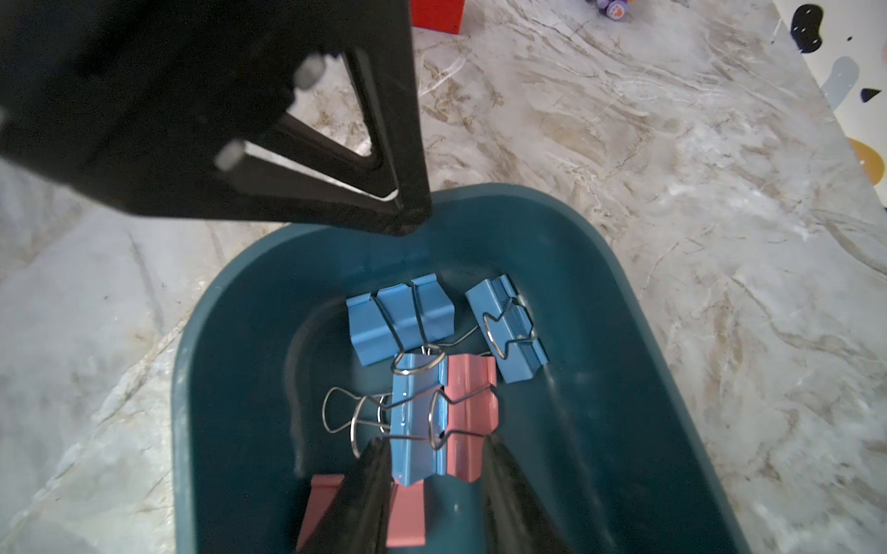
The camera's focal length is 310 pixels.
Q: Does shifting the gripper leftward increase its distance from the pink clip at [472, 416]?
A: yes
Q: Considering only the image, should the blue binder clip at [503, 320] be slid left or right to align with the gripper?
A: left
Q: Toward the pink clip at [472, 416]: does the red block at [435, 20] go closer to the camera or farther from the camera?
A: closer
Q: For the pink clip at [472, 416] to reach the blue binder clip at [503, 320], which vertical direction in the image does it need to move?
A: up
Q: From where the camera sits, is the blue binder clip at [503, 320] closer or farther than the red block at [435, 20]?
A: closer
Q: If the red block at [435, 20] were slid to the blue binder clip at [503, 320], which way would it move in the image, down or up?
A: down
